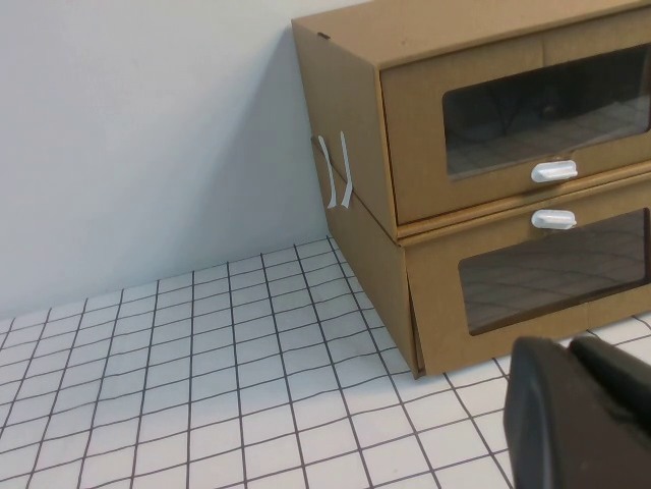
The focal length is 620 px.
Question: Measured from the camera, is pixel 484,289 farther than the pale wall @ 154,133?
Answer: No

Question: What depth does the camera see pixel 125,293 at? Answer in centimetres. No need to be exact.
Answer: ~79 centimetres

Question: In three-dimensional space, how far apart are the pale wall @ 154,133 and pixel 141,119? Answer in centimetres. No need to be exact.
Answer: ~2 centimetres

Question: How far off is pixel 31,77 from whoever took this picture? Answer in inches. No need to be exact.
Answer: ~27 inches

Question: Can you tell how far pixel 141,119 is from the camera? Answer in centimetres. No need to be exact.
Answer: ~73 centimetres

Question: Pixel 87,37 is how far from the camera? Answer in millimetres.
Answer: ~682 millimetres

